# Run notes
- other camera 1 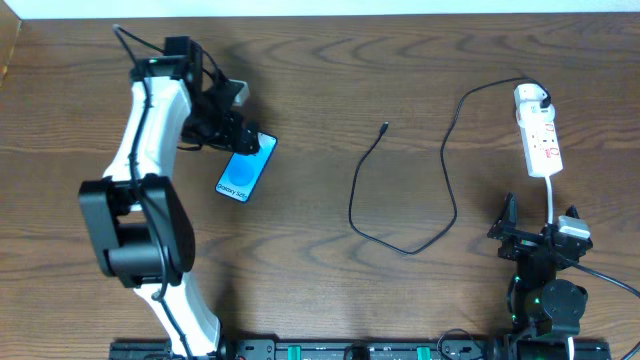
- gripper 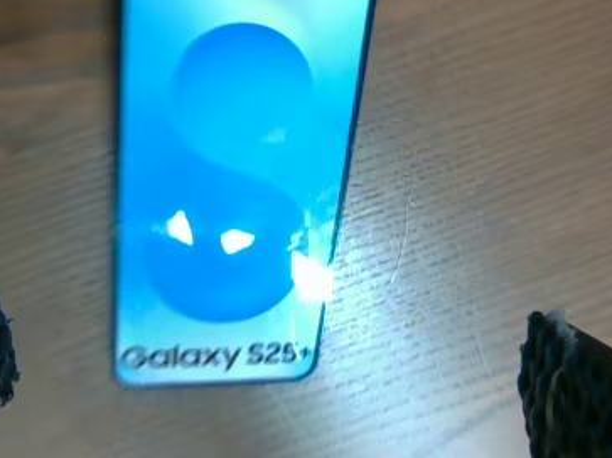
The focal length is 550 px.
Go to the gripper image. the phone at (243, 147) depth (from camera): 17.2 centimetres.
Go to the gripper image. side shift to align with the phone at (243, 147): Left: 0.8 centimetres.
